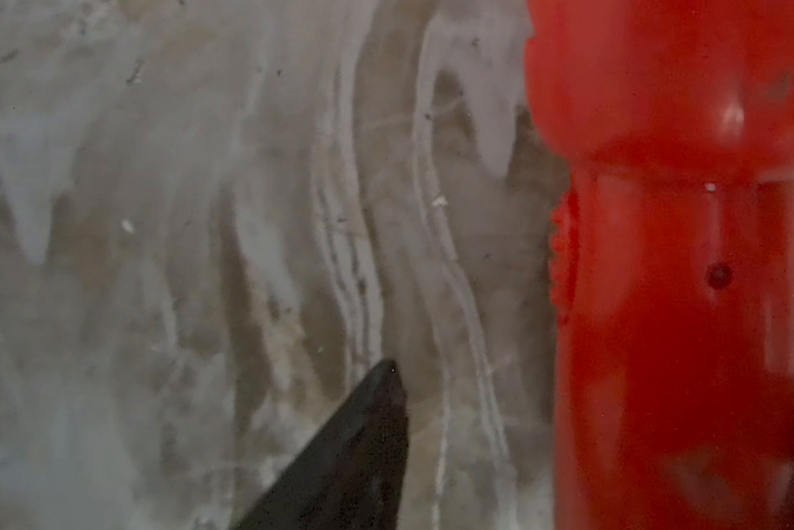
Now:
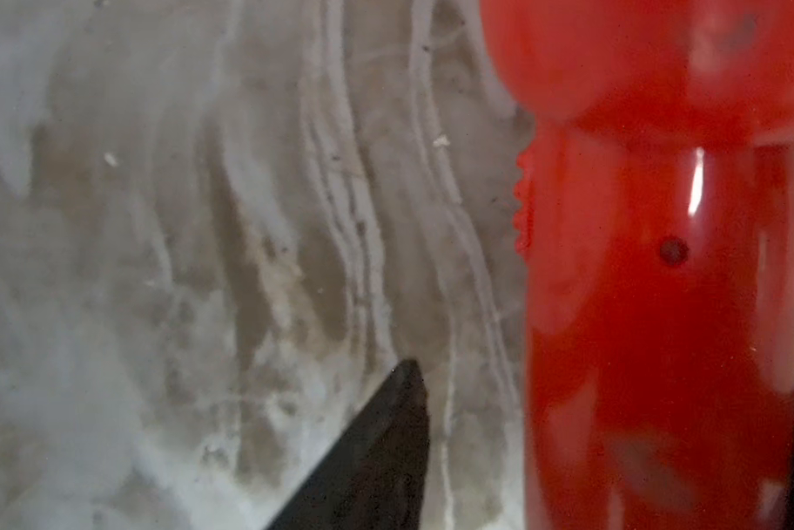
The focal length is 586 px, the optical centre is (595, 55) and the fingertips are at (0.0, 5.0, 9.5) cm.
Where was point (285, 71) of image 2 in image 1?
[298, 140]
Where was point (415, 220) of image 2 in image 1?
[413, 277]
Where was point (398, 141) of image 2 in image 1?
[399, 202]
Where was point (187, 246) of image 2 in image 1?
[194, 309]
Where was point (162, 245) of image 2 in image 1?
[169, 309]
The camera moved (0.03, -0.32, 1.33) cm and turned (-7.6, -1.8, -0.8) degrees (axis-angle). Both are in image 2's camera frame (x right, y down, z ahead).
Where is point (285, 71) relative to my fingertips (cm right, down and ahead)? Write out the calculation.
Match in image 1: (298, 140)
Lens distortion: small
With the camera's turn undone = (298, 140) rotated by (7.6, 1.8, 0.8) degrees = (323, 57)
Parallax in x = 323 - 285 = 38 px
Pixels from centre = 323 - 595 = -272 px
Depth = (focal length * move right - pixels from centre * move ahead) / parallax = (586 * 0.03 - (-272) * 1.33) / 38 = (17.58 - (-361.76)) / 38 = 379.34 / 38 = 10.0 cm
Right of the camera = (x - centre x) * depth / focal length = (285 - 595) * 10.0 / 586 = -5.3 cm
Down from the camera = (y - centre y) * depth / focal length = (71 - 55) * 10.0 / 586 = 0.3 cm
From the fingertips = (right, down, depth) - fingertips = (-5.3, 0.3, 10.0) - (0.0, 5.0, 9.5) = (-5.3, -4.7, 0.5) cm
If I closed now, would that point be between the fingertips? no
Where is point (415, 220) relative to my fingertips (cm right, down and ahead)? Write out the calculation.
Match in image 1: (413, 277)
Lens distortion: small, but non-square pixels can throw off triangulation
Depth by eye ≈ 10.3 cm
Right of the camera ≈ -3.1 cm
Down from the camera ≈ 2.7 cm
From the fingertips = (right, down, depth) - fingertips = (-3.1, 2.7, 10.3) - (0.0, 5.0, 9.5) = (-3.1, -2.3, 0.8) cm
If I closed now, would that point be between the fingertips? no
